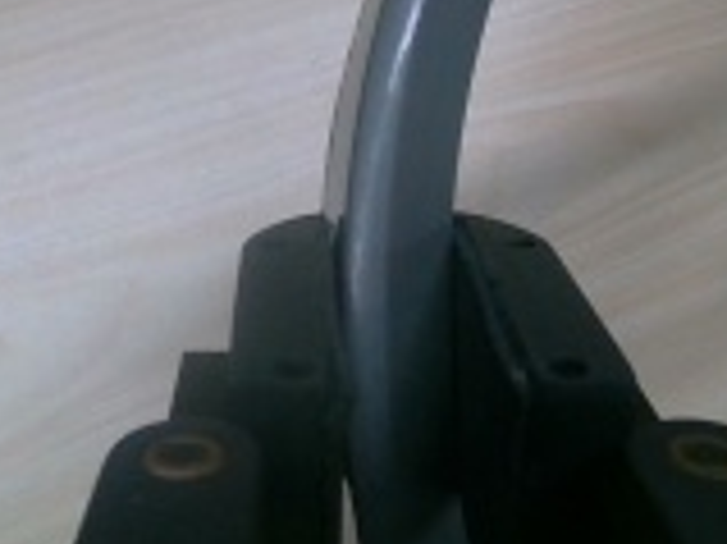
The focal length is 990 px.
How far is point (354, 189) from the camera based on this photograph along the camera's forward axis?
0.097 meters

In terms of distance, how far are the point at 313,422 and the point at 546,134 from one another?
269 millimetres

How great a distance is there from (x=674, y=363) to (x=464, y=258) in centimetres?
25.3

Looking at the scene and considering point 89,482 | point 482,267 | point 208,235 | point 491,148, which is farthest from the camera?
point 491,148

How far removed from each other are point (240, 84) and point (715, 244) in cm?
16.8

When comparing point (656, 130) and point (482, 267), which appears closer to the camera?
point (482, 267)

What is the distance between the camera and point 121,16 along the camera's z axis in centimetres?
30.1

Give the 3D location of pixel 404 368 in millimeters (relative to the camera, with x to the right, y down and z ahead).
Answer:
(4, 9, 96)

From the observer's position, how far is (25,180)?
28.6 cm

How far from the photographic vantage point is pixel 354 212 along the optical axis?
0.097m

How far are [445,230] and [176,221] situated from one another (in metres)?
0.207

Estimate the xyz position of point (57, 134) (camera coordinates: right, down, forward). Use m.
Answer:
(-0.092, -0.041, 0.290)

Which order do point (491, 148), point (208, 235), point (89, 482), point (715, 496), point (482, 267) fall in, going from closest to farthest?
point (715, 496), point (482, 267), point (89, 482), point (208, 235), point (491, 148)

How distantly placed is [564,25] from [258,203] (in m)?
0.124

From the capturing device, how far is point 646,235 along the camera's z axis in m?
0.336

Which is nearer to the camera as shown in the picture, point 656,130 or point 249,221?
point 249,221

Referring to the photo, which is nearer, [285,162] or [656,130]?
[285,162]

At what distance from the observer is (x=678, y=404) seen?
1.080 ft

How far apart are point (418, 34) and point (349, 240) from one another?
21 mm

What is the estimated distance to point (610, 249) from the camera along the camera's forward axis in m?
0.331

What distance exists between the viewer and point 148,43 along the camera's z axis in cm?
30.2

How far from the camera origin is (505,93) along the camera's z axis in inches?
13.00

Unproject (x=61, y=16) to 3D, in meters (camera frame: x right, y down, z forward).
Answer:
(-0.093, -0.079, 0.296)
